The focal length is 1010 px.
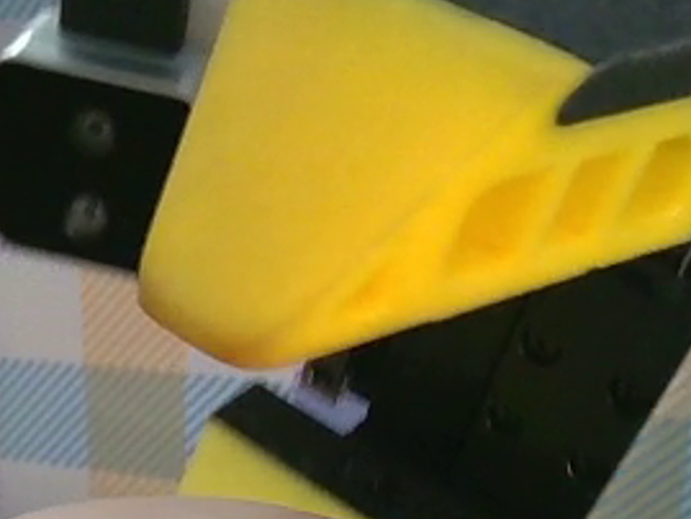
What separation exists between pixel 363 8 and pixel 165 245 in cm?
2.6

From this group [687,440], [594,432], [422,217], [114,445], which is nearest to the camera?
[422,217]

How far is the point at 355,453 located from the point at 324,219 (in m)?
0.101

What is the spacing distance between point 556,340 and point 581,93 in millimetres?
79

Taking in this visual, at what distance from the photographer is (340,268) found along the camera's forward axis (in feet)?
0.278

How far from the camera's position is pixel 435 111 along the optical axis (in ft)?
0.284

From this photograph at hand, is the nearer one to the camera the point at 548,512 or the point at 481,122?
the point at 481,122

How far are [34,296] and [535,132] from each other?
75.1cm

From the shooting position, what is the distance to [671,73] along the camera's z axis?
0.313 feet

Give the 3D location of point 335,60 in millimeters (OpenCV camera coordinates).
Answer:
(-1, -17, 90)

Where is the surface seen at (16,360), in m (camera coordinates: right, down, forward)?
(-0.270, 0.082, 0.800)

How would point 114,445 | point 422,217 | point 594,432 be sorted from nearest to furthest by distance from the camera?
point 422,217 < point 594,432 < point 114,445

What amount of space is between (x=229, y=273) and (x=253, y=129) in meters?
0.013

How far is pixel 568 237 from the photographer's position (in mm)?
104

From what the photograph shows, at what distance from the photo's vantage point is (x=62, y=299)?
782mm

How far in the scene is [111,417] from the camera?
0.783 m

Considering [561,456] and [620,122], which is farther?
[561,456]

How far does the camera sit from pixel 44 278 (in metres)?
0.784

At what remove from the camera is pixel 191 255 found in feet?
0.289

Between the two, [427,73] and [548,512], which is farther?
[548,512]

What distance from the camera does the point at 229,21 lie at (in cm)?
9.4

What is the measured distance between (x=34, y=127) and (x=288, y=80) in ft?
0.354

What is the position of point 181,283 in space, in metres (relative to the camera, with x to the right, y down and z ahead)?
(-0.014, 0.002, 0.088)
